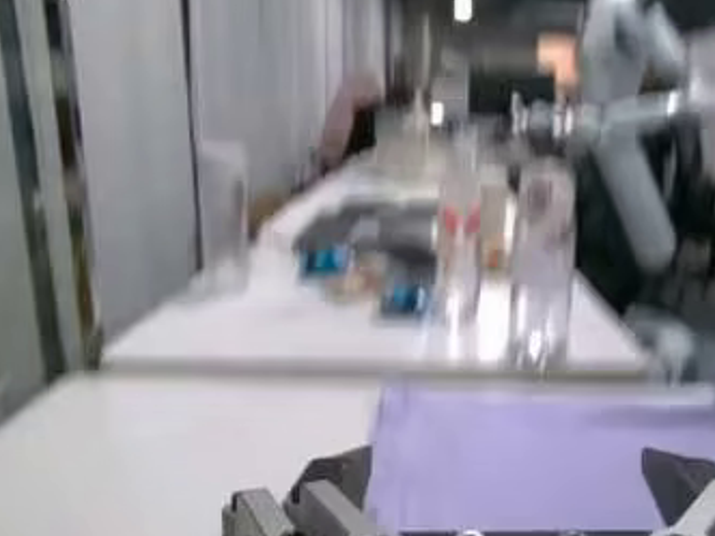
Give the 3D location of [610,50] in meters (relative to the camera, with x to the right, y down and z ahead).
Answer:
(0.784, -0.674, 2.132)

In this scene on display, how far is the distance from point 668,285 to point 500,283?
3249 mm

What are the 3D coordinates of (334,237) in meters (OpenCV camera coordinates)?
(-0.037, -0.055, 1.352)

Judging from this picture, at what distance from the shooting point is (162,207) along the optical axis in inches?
114.53

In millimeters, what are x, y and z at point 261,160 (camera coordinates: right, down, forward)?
(-519, -600, 4149)

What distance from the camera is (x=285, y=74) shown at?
4.535m

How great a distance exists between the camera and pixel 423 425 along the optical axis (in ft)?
1.975

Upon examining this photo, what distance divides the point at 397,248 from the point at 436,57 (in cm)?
563.2

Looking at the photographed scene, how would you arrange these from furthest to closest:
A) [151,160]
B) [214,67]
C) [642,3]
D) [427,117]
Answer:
[214,67], [151,160], [427,117], [642,3]

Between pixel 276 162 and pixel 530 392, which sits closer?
pixel 530 392

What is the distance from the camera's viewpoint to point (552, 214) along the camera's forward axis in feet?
2.385

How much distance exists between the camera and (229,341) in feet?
2.702

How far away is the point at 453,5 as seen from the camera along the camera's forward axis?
21.145 feet

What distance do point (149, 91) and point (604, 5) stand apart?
163.3 centimetres

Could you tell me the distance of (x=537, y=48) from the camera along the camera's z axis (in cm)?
632.0

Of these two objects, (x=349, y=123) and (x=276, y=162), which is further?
(x=349, y=123)

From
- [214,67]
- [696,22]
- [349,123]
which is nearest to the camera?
[214,67]

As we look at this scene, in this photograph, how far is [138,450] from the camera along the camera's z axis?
0.578 m

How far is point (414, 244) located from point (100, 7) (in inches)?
64.05

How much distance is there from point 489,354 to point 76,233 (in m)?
0.470

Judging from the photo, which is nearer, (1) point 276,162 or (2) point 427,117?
(2) point 427,117

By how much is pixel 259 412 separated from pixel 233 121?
10.381 feet

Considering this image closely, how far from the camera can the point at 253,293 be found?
1016 millimetres
